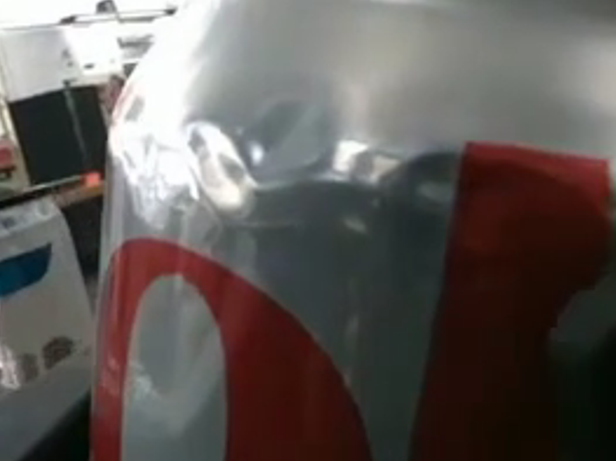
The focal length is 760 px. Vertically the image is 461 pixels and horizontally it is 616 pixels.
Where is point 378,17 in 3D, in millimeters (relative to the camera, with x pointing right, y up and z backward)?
(6, 17, -61)

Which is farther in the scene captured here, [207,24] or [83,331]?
[83,331]

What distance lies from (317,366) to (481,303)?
14 mm

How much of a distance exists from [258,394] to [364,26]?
3.1cm

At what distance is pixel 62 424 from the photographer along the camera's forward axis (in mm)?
76

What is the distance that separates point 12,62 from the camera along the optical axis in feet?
15.816

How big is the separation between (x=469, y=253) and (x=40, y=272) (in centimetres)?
15.9

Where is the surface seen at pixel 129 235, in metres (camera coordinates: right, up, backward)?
(-0.016, 0.000, -0.068)

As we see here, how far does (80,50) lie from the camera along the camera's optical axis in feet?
16.508

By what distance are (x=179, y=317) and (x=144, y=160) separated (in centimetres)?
1.4

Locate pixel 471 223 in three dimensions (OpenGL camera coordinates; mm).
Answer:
(12, 1, -56)

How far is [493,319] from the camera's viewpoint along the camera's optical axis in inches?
2.26

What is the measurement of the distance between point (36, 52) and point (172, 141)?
17.262ft

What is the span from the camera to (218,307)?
0.203 feet

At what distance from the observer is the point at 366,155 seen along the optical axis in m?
0.058

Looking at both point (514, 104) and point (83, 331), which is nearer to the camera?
point (514, 104)

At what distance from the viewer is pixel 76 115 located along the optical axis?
500.5cm

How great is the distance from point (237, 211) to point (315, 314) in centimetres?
1.0

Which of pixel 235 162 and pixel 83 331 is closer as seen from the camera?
pixel 235 162

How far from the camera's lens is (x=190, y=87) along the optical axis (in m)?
0.065

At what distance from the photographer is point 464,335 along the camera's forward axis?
5.8 cm
